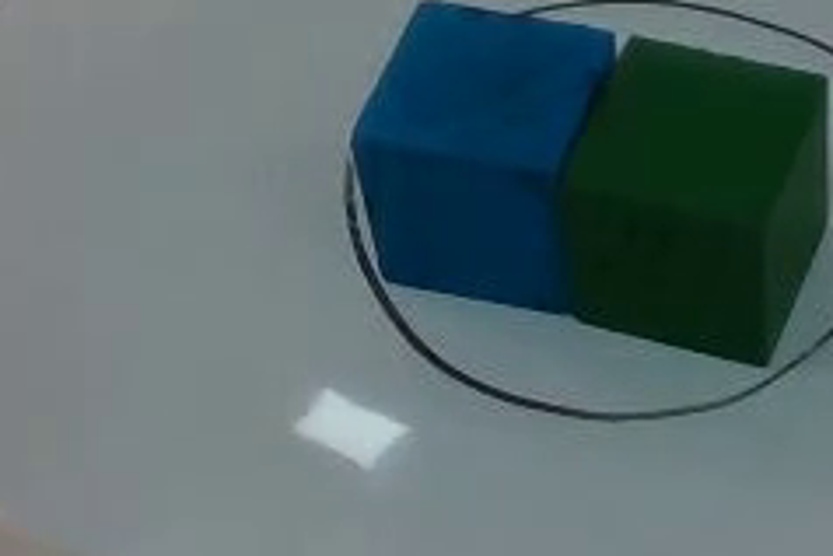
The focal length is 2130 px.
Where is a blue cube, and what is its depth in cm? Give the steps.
Location: (477, 110)
Edges: (448, 293), (499, 15)
Apparent size = sqrt((499 - 448)**2 + (293 - 15)**2) = 283 px
Actual size ~ 6.7 cm
Depth = focal length * actual size / apparent size = 2130 * 6.7 / 283 = 50.4 cm
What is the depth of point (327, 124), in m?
0.561
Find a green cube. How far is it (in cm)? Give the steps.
Location: (694, 190)
Edges: (661, 342), (729, 56)
Apparent size = sqrt((729 - 661)**2 + (342 - 56)**2) = 294 px
Actual size ~ 6.8 cm
Depth = focal length * actual size / apparent size = 2130 * 6.8 / 294 = 49.3 cm
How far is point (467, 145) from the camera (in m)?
0.476
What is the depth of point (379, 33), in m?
0.584
